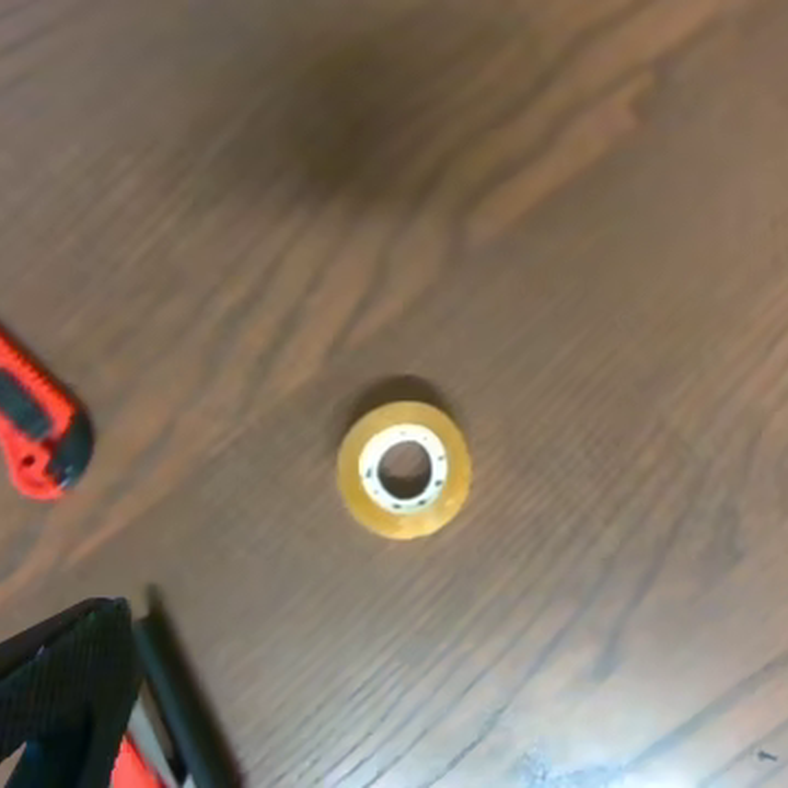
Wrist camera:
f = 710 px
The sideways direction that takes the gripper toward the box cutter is left.
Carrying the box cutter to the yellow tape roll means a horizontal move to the right in the frame.
